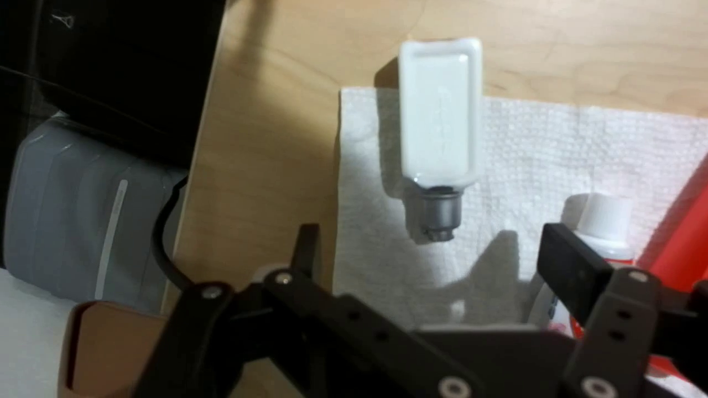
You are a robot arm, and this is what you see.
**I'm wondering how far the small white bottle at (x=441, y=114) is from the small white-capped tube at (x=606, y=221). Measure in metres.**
0.080

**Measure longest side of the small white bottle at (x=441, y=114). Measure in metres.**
0.079

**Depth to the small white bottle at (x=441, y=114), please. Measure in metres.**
0.155

